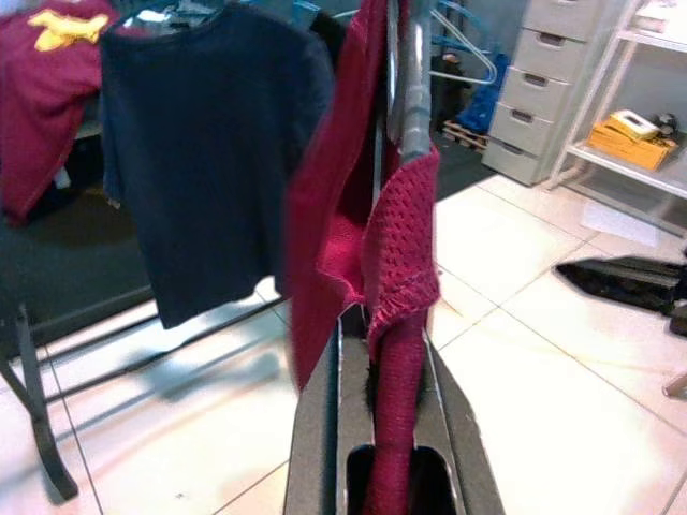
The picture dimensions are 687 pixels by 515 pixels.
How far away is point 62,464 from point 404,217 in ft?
3.271

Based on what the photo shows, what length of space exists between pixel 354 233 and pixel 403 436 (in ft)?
0.250

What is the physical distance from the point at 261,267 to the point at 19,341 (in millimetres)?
589

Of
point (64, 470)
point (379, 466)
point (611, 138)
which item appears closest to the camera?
point (379, 466)

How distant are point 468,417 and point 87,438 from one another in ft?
3.431

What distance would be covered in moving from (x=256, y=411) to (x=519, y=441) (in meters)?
0.570

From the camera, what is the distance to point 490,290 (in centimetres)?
129.0

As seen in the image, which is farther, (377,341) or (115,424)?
(115,424)

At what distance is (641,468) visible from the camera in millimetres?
915

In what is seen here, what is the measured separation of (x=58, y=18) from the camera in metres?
1.435

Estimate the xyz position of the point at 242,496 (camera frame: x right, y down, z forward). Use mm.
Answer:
(-199, 453, 820)

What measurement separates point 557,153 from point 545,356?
0.998m

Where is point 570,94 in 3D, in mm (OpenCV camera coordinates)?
(832, -604, 1621)

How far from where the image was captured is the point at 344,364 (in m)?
0.075

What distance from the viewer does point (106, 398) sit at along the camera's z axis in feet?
3.128

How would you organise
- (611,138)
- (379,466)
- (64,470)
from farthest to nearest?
(611,138) → (64,470) → (379,466)

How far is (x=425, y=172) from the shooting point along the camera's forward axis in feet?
0.241

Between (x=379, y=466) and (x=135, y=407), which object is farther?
(x=135, y=407)

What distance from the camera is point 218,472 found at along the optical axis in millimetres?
846

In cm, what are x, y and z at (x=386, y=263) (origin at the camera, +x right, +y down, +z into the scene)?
(0.6, 0.1, 7.1)

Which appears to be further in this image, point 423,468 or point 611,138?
point 611,138

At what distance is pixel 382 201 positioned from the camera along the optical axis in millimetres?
74

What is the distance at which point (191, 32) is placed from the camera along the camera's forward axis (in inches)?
23.19
